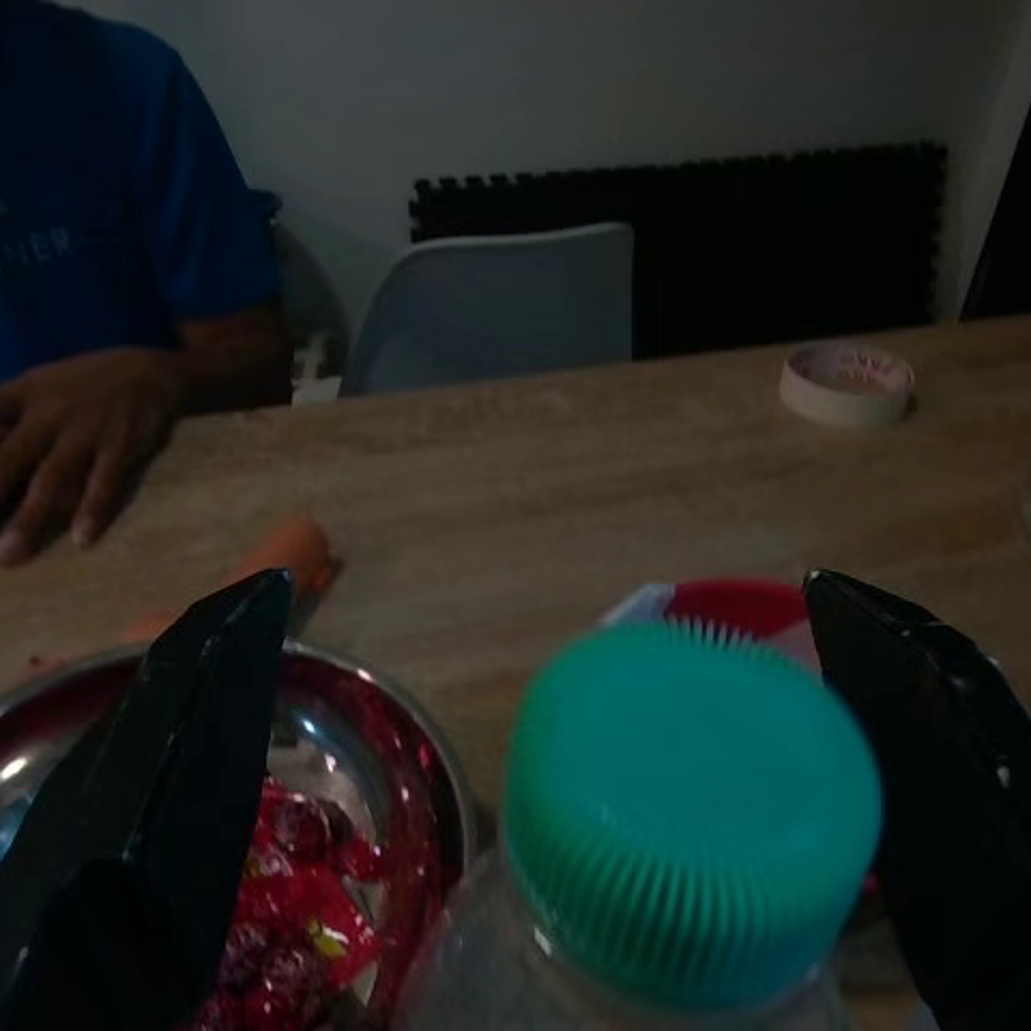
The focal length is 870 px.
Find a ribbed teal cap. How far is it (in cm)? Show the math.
Location: (692, 800)
Edges: (510, 768), (865, 868)
Size in pixels = √((865 - 510)² + (868 - 768)²) = 369 px
True size ≈ 2.7 cm
Distance from the camera = focal length × true size / size in pixels = 870 × 2.7 / 369 = 6.4 cm
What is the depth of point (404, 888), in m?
0.218
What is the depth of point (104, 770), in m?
0.069
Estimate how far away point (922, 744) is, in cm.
8.1
